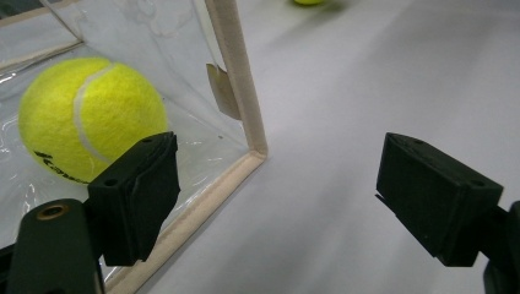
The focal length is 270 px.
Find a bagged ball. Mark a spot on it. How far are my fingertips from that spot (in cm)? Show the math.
Where the fingertips would meet: at (283, 151), depth ≈ 11.2 cm
Bagged ball: at (86, 116), depth ≈ 11.6 cm
Ahead = object depth - fingertip depth = 11.6 - 11.2 = 0.4 cm
Right of the fingertips ≈ -8.6 cm
Down from the fingertips ≈ -1.5 cm
Distance = √(ahead² + right² + down²) = √(0.4² + (-8.6)² + (-1.5)²) = 8.7 cm
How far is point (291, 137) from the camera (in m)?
0.176
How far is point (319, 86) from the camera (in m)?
0.209
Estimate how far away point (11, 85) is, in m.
0.231
